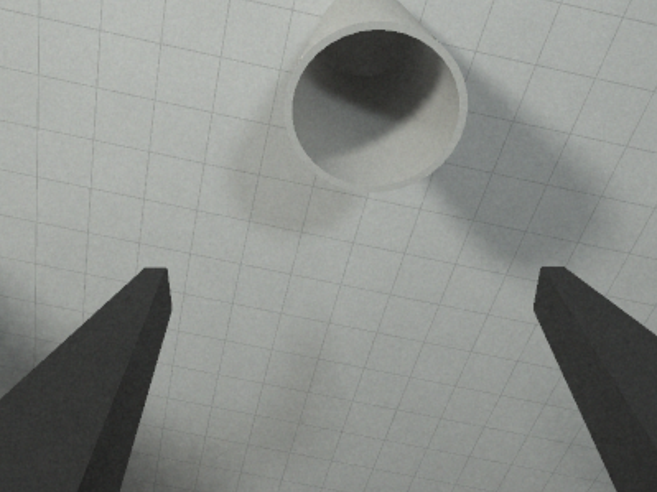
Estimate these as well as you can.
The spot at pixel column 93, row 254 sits 0.411 meters from the camera.
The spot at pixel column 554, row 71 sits 0.343 meters from the camera.
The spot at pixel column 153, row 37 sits 0.334 meters from the camera.
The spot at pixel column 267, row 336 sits 0.446 meters from the camera.
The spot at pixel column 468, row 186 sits 0.381 meters from the camera.
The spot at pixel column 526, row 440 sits 0.495 meters from the camera.
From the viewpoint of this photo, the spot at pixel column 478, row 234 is 0.399 meters away.
